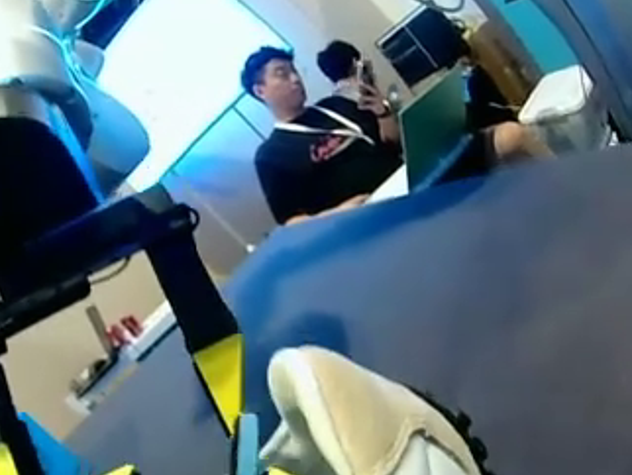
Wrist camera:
### distance camera the spot at [332, 142]
In m, please. Use a full sentence.
Seen from the camera, the spot at [332, 142] lies at a depth of 1.43 metres.

### distance camera the spot at [55, 287]
In m, please. Use a full sentence.
Seen from the camera, the spot at [55, 287] lies at a depth of 0.16 metres.

### distance camera the spot at [371, 34]
In m, please. Use a full sentence.
Seen from the camera, the spot at [371, 34] lies at a depth of 2.51 metres.

